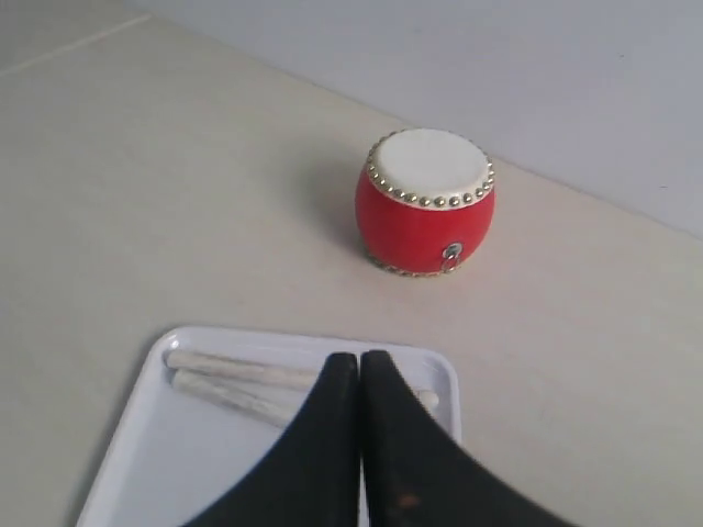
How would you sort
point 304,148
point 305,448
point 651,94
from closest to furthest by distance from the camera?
point 305,448 < point 651,94 < point 304,148

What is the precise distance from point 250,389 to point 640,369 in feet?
1.107

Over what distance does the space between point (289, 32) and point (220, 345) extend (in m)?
0.492

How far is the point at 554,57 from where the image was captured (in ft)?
1.889

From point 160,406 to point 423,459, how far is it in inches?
16.09

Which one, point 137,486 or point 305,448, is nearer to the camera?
point 305,448

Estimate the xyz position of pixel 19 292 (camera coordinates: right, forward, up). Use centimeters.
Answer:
(-31.1, 51.4, -4.7)

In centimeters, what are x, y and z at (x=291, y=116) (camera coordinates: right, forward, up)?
(-8.0, 74.9, 17.4)

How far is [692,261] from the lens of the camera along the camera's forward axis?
574 mm

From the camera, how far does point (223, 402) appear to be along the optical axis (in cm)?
44.1

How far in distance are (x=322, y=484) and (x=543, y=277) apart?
0.521 metres

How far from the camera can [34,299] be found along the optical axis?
509 millimetres

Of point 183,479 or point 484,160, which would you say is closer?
point 183,479

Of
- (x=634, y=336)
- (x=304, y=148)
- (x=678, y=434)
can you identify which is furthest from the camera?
(x=304, y=148)

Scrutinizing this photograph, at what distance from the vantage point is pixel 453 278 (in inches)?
21.46

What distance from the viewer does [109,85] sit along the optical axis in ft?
2.599

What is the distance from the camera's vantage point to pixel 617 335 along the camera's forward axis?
50.3cm

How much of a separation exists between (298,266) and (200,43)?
0.533 metres

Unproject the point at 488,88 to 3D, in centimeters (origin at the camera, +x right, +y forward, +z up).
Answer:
(16.3, 64.1, 18.2)

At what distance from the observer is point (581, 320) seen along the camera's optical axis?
514 millimetres

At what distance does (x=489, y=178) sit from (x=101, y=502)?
40.4 cm

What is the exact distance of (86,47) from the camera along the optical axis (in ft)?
2.856

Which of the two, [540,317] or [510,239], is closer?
[540,317]
